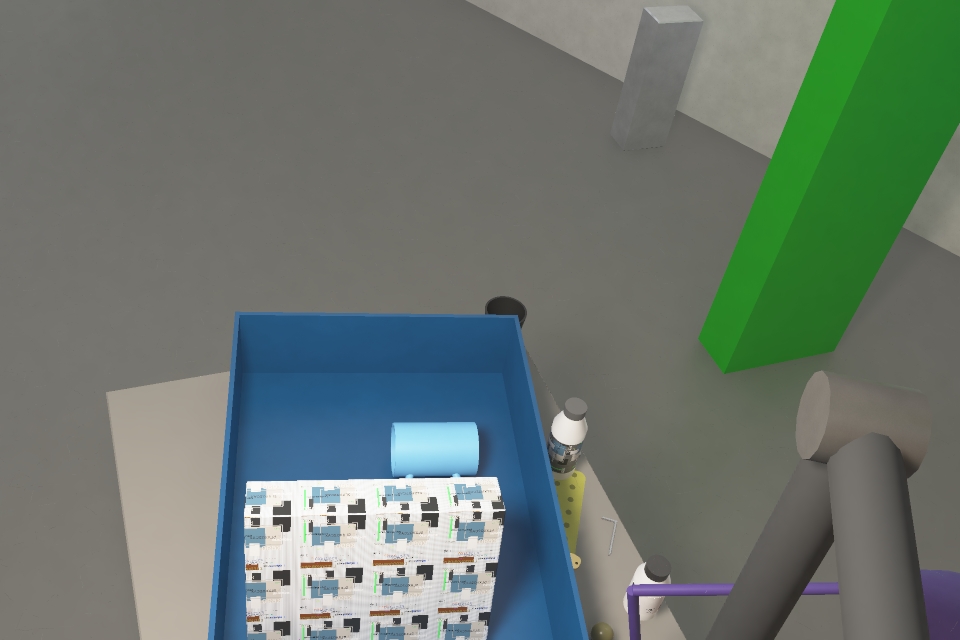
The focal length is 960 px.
1. Next: the spot at pixel (289, 51) or the bottle @ (567, 438), which is closer to the camera? Answer in a sentence.
The closer one is the bottle @ (567, 438).
2. How far apart, point to point, are the box @ (372, 558) and the mug @ (434, 449)? Answer in a sentence.
They're about 0.25 m apart.
3. Which is farther from the spot the photo was taken from, the box @ (372, 558) or the mug @ (434, 449)? Answer in a sentence.
The mug sits farther back.
4. closest to cam between the spot at pixel (556, 497) and the spot at pixel (374, 146)? Answer in a sentence.
The nearer one is the spot at pixel (556, 497).
5. What's the difference between how far the spot at pixel (27, 80) is and how far the spot at pixel (218, 625) is from the camera? Answer in a sentence.
The spot at pixel (27, 80) is 2.19 m farther back.
